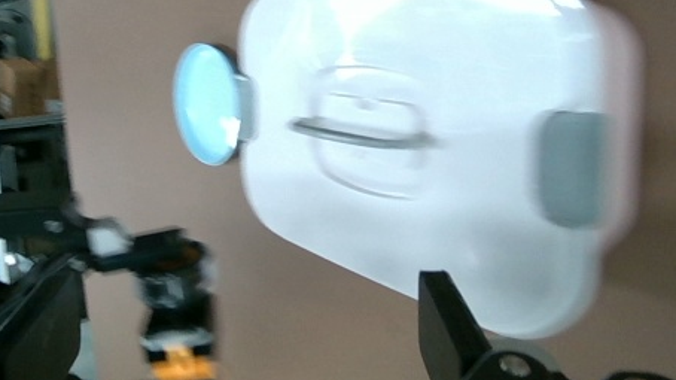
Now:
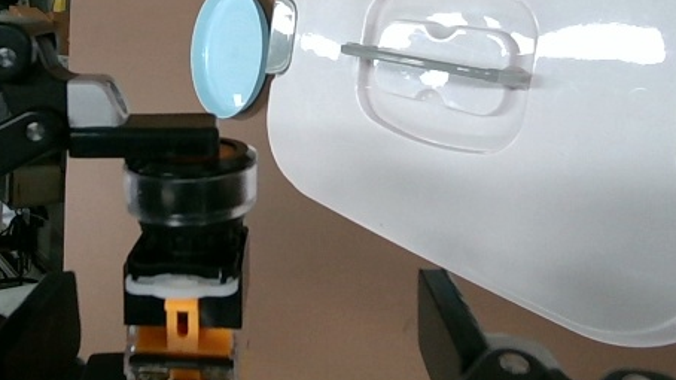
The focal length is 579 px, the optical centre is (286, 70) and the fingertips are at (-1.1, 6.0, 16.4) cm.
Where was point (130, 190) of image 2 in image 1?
[138, 287]
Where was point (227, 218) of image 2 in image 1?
[195, 292]
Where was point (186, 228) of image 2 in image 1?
[174, 303]
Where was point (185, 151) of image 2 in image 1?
[168, 260]
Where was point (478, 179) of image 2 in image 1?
[403, 218]
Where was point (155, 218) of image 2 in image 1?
[155, 300]
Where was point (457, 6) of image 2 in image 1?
[375, 84]
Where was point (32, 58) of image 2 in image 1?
[64, 222]
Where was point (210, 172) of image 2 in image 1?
[182, 268]
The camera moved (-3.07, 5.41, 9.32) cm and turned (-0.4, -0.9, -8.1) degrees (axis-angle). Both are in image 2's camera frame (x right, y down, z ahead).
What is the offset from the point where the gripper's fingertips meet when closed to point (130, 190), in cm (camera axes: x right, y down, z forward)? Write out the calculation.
In image 1: (138, 287)
Lens distortion: small
Corrected for the turn = (138, 287) rotated by (0.4, 0.9, 8.1) degrees = (119, 259)
Disparity in y = 259 - 190 = 69 px
Pixels from centre = 259 - 70 = 189 px
Depth = (focal length * move down - pixels from centre * move ahead) / disparity = (579 * 5.41 - 189 * 9.32) / 69 = (3132.39 - 1761.48) / 69 = 1370.91 / 69 = 19.9 cm
Right of the camera = (x - centre x) * depth / focal length = (130 - 286) * 19.9 / 579 = -5.4 cm
Down from the camera = (y - centre y) * depth / focal length = (190 - 70) * 19.9 / 579 = 4.1 cm
From the fingertips = (right, down, depth) - fingertips = (-5.4, 4.1, 19.9) - (-1.1, 6.0, 16.4) = (-4.3, -1.9, 3.5) cm
Would the fingertips close on that exact spot? no
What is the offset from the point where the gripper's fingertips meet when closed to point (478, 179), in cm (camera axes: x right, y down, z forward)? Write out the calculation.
In image 1: (403, 218)
Lens distortion: small
Corrected for the turn = (403, 218) rotated by (0.4, 0.9, 8.1) degrees = (390, 230)
Disparity in x = 390 - 478 = -88 px
Pixels from centre = 390 - 286 = 104 px
Depth = (focal length * move right - pixels from centre * move ahead) / disparity = (579 * (-3.07) - 104 * 9.32) / (-88) = (-1777.53 - 969.28) / (-88) = -2746.81 / (-88) = 31.2 cm
Right of the camera = (x - centre x) * depth / focal length = (478 - 286) * 31.2 / 579 = 10.3 cm
Down from the camera = (y - centre y) * depth / focal length = (179 - 70) * 31.2 / 579 = 5.9 cm
From the fingertips = (right, down, depth) - fingertips = (10.3, 5.9, 31.2) - (-1.1, 6.0, 16.4) = (11.4, -0.1, 14.8) cm
Would the fingertips close on that exact spot? no
